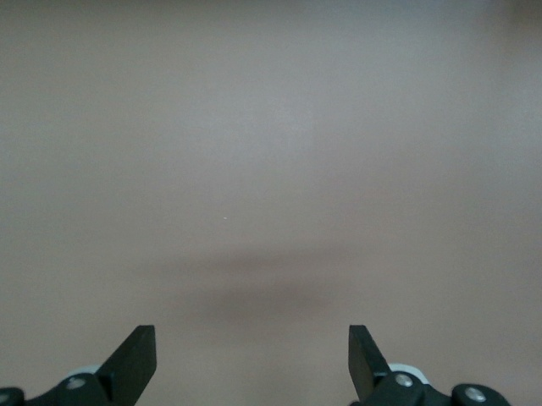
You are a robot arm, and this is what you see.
the surface at [178, 19] camera distance - 0.58m.
range the surface at [178, 19] to the surface at [192, 106] - 0.15m.
range the surface at [495, 259] to the surface at [496, 353] - 0.20m.
estimated depth of the surface at [289, 310] - 0.64m.
the surface at [496, 353] camera distance - 0.67m.
the surface at [65, 198] camera distance - 0.59m.
